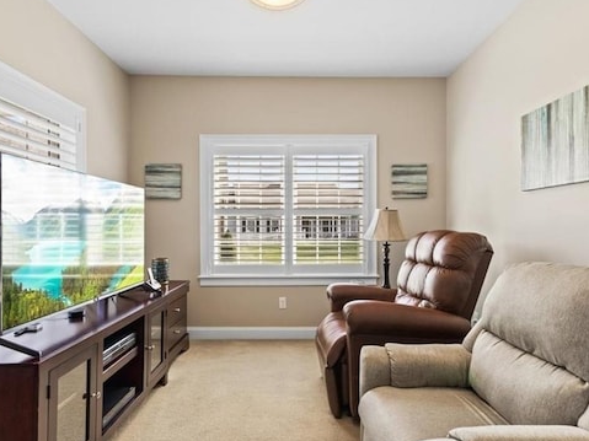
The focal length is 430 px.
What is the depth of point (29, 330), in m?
1.956
